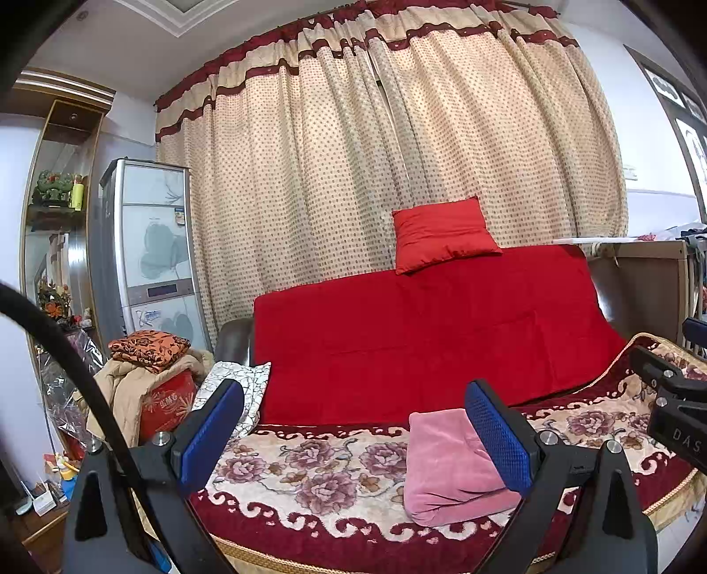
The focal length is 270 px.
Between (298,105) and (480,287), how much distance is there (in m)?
1.256

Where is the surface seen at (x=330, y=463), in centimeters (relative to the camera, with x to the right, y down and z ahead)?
(-5.4, 38.6, 57.4)

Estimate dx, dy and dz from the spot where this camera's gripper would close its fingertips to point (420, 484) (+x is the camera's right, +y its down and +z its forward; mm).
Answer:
(115, 268, 242)

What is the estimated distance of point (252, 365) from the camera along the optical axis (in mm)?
1050

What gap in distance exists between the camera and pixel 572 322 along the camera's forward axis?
0.682 m

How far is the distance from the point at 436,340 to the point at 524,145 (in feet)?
3.350

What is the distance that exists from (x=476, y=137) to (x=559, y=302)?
2.743 ft

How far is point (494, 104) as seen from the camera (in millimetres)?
898

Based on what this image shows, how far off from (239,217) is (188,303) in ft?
1.732

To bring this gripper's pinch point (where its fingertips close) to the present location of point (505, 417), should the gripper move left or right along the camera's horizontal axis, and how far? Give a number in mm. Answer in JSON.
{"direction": "right", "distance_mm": 56}

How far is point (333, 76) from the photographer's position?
103.8 cm

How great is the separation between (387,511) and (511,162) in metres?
1.331

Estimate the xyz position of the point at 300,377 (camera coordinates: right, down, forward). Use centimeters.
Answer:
(-18.4, 26.2, 93.0)

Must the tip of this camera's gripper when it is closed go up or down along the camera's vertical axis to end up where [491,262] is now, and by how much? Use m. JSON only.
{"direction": "up", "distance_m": 0.178}

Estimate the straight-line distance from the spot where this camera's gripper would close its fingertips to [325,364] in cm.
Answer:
82.0

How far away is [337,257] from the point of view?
3.999ft

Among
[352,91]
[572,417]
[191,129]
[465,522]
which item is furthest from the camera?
[191,129]

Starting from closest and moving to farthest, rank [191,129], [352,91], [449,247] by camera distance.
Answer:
[449,247], [352,91], [191,129]

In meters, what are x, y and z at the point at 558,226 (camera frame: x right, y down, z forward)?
(0.936, -0.351, 0.935)

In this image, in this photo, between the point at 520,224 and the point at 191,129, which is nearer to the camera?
the point at 520,224

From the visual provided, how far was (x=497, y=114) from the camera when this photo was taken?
90.7 cm

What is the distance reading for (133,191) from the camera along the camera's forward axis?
0.931 m

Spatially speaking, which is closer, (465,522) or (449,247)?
(465,522)

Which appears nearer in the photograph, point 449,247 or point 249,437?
point 249,437

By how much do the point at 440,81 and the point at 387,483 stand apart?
163.0 cm

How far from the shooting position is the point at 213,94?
118.9cm

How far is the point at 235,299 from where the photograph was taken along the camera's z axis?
52.89 inches
